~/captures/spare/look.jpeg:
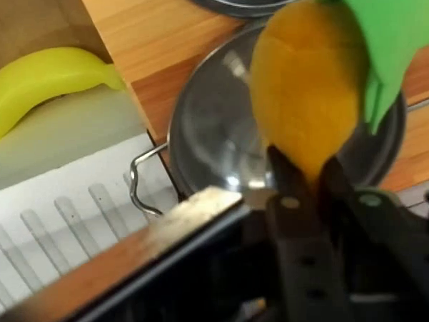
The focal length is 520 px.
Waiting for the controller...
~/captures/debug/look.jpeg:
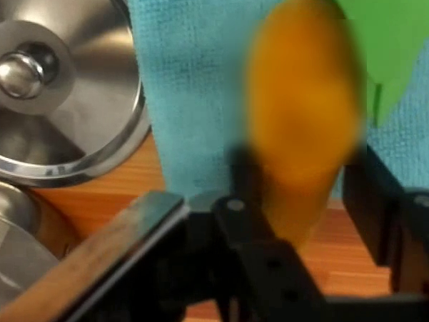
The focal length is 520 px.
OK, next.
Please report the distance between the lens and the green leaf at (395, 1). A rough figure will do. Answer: about 15 centimeters
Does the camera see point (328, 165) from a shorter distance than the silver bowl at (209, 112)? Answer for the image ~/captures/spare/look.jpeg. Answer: yes
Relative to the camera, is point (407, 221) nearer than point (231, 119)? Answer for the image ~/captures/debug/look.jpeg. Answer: yes
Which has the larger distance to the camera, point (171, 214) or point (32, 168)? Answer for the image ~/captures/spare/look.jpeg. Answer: point (32, 168)
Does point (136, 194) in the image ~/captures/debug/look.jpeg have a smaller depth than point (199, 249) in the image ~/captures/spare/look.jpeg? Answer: no
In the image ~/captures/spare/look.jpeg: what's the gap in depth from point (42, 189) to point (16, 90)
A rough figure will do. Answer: about 6 centimeters
